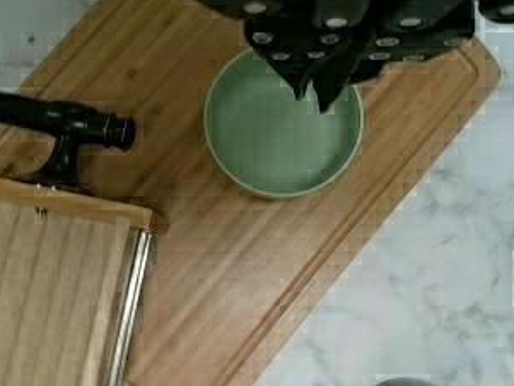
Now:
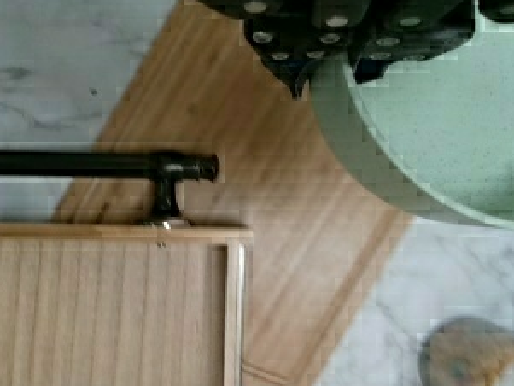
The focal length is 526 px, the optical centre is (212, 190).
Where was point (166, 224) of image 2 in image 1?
[53, 187]
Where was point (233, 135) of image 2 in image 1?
[173, 113]
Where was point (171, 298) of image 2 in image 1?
[60, 287]
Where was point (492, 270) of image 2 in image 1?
[452, 328]
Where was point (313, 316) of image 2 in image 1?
[227, 342]
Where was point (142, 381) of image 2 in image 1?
[5, 383]
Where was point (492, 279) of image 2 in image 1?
[451, 338]
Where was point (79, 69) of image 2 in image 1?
[19, 13]
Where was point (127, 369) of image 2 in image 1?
out of view
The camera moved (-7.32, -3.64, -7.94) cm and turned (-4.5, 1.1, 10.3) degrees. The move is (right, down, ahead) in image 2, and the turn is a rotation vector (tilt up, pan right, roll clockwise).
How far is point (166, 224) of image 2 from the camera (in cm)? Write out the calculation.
Match in image 1: (53, 187)
Lens distortion: small
Corrected for the turn = (53, 187) rotated by (4.5, -1.1, -10.3) degrees = (40, 175)
Disparity in x = 40 - 166 = -126 px
Pixels from centre = 40 - 212 = -172 px
Depth = (focal length * move right - pixels from centre * move ahead) / disparity = (526 * (-7.32) - (-172) * (-7.94)) / (-126) = (-3850.32 - 1365.68) / (-126) = -5216 / (-126) = 41.4 cm
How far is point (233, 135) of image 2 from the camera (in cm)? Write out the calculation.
Match in image 1: (173, 113)
Lens distortion: small
Corrected for the turn = (173, 113) rotated by (4.5, -1.1, -10.3) degrees = (145, 80)
Disparity in x = 145 - 233 = -88 px
Pixels from centre = 145 - 212 = -67 px
Depth = (focal length * move right - pixels from centre * move ahead) / disparity = (526 * (-7.32) - (-67) * (-7.94)) / (-88) = (-3850.32 - 531.98) / (-88) = -4382.3 / (-88) = 49.8 cm
